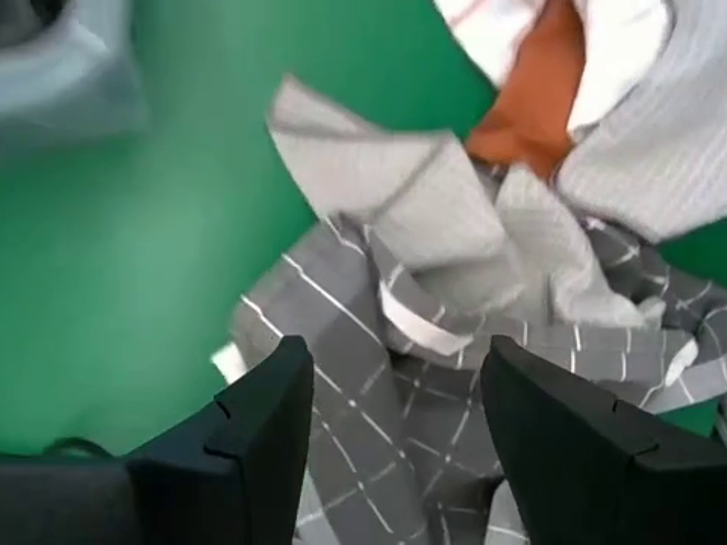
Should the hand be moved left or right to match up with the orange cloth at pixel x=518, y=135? Right.
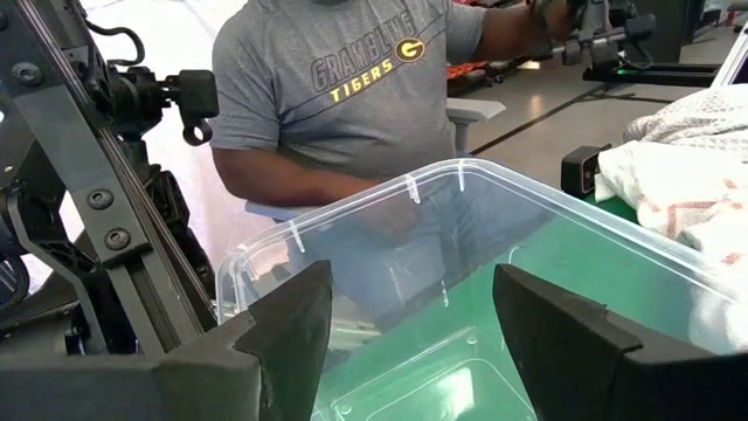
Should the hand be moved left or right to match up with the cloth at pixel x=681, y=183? Right.
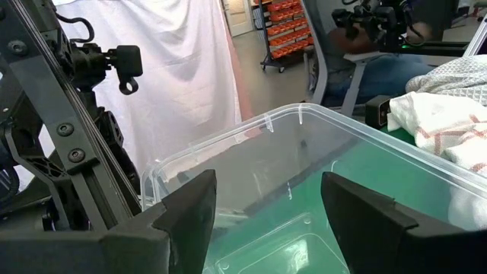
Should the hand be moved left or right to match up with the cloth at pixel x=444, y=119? Right.
